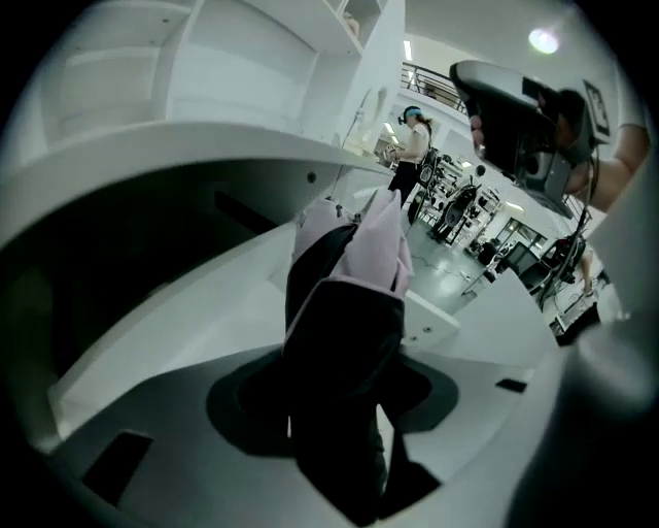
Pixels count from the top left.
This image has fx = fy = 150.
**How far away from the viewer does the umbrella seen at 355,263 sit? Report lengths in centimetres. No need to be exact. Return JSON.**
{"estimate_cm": 8}

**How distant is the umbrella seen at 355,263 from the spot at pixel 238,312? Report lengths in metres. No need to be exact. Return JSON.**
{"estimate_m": 0.17}

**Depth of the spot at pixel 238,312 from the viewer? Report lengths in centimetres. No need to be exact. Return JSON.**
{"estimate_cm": 18}

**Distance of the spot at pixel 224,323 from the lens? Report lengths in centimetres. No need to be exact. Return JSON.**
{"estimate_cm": 16}

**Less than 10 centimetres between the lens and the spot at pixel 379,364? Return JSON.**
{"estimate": true}

